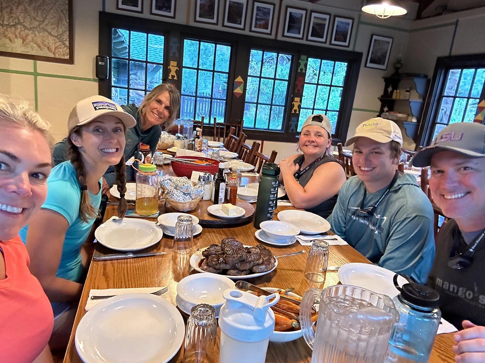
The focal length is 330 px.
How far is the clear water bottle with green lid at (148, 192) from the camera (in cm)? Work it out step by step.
Edge pixels: (147, 163), (146, 216)
Actual span ≈ 27.1 cm
Span in pixels = √((147 - 146)² + (216 - 163)²) = 53 px
Distance from the camera = focal length · actual span / span in pixels = 330 · 27.1 / 53 = 168.7 cm
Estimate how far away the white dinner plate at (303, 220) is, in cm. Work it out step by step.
Edge pixels: (279, 212), (327, 231)
Actual span ≈ 28.9 cm
Span in pixels = √((327 - 279)² + (231 - 212)²) = 52 px
Distance from the camera = focal length · actual span / span in pixels = 330 · 28.9 / 52 = 183.4 cm
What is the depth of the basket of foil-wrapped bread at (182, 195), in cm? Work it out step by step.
Edge pixels: (162, 189), (203, 189)
Actual span ≈ 22.3 cm
Span in pixels = 203 - 162 = 41 px
Distance from the camera = focal length · actual span / span in pixels = 330 · 22.3 / 41 = 179.5 cm
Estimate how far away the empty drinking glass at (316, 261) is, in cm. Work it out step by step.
Edge pixels: (319, 239), (312, 288)
Actual span ≈ 18.3 cm
Span in pixels = √((319 - 312)² + (288 - 239)²) = 49 px
Distance from the camera = focal length · actual span / span in pixels = 330 · 18.3 / 49 = 123.2 cm
